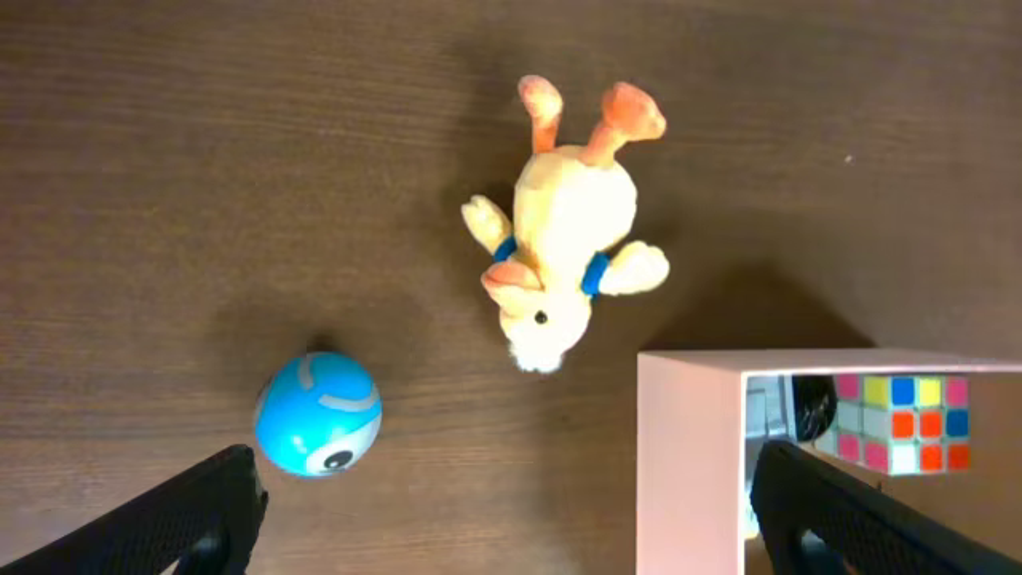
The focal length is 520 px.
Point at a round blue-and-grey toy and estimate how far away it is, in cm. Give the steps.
Pixel: (316, 409)
Endpoints: (277, 374), (359, 456)
Apparent size = √((359 − 277)² + (456 − 374)²) = 116 px
Actual size ≈ 5.5 cm
Depth = focal length × actual size / apparent size = 520 × 5.5 / 116 = 24.7 cm
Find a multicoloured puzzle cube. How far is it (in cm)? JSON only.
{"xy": [899, 428], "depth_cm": 29.3}
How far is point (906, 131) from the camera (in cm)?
37.4
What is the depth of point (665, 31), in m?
0.340
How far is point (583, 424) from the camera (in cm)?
31.8
